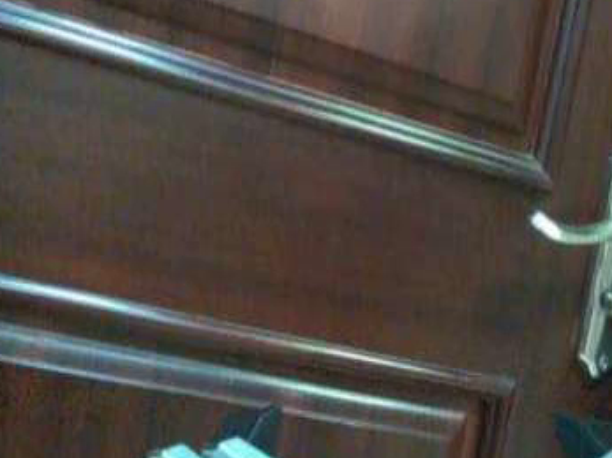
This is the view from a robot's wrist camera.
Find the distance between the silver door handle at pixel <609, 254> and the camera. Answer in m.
0.435 m

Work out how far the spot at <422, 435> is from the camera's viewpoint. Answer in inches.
18.1 in

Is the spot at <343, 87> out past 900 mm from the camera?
no

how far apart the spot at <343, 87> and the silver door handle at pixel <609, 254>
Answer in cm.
23.6 cm

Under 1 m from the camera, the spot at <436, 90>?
yes

